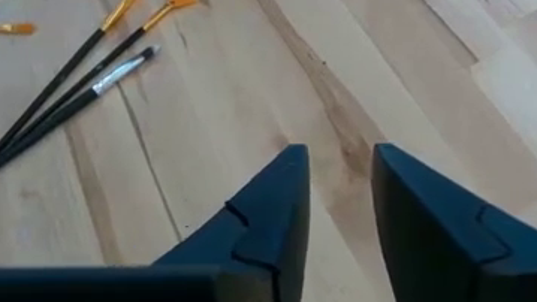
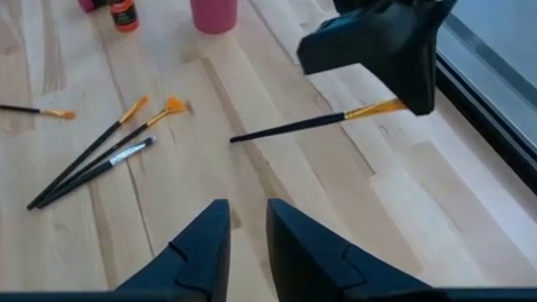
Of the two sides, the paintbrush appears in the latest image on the left.
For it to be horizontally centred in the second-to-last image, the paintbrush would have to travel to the right.
